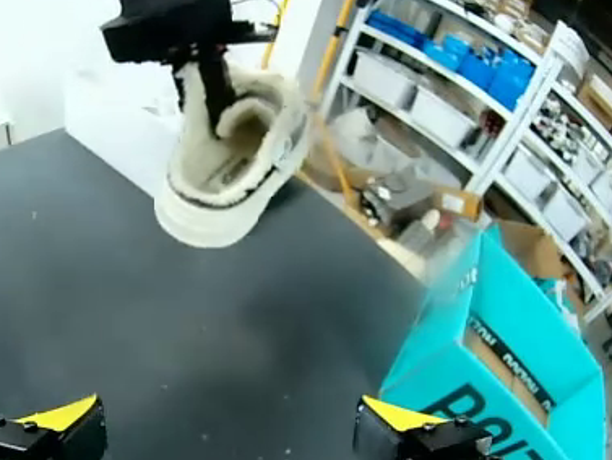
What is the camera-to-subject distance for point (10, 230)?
0.365m

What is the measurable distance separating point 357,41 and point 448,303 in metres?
2.321

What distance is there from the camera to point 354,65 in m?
2.321

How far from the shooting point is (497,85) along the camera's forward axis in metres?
1.747

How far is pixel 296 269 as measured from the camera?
1.711 feet

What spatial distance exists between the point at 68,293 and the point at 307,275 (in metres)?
0.340

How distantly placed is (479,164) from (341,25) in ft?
3.875

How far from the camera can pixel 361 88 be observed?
7.411ft

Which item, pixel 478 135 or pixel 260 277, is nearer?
pixel 260 277

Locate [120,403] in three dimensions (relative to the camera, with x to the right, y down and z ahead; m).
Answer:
(-0.184, 0.175, 0.278)

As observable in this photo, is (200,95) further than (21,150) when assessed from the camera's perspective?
No

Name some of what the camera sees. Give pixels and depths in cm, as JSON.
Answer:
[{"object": "shoe", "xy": [229, 148], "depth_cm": 28.1}]

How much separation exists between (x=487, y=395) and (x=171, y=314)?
383 mm

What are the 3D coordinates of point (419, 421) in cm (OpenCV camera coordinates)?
(3.7, 5.4, 8.7)

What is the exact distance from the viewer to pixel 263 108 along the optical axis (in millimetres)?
275

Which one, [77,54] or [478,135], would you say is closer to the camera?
[77,54]

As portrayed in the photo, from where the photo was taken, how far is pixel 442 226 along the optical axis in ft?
6.426

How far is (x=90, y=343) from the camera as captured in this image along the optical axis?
31.0 centimetres
